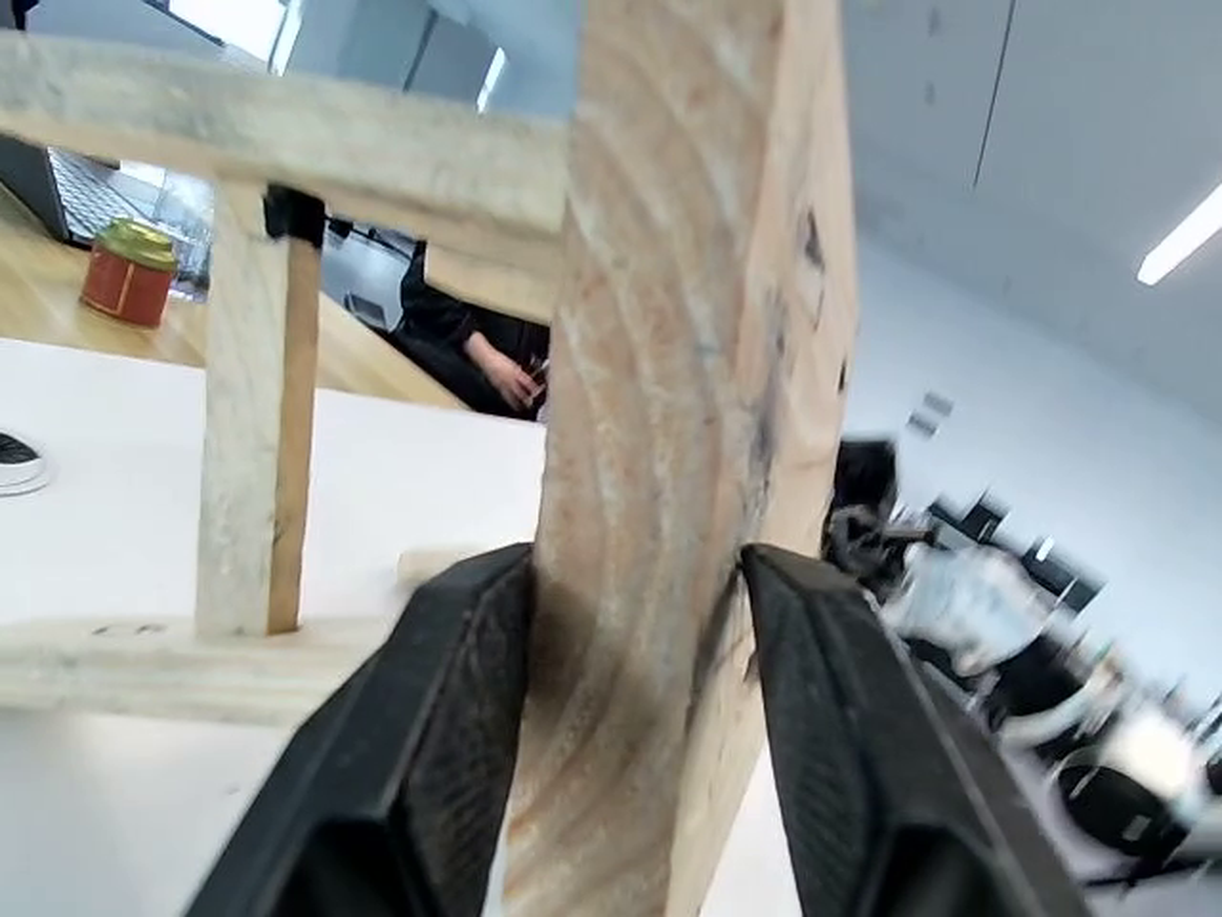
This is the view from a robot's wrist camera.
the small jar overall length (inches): 3.1
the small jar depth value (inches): 17.9
